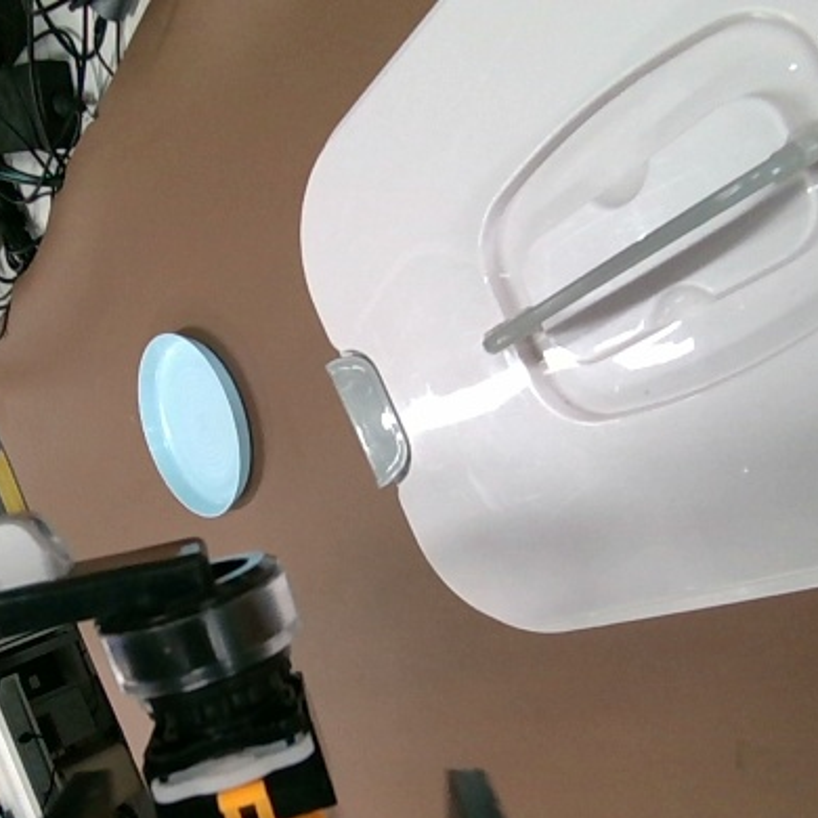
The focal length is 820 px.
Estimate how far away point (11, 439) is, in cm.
130.0
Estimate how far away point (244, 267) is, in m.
0.687
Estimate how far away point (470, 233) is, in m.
0.312
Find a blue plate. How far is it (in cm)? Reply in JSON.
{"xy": [196, 428], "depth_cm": 80.9}
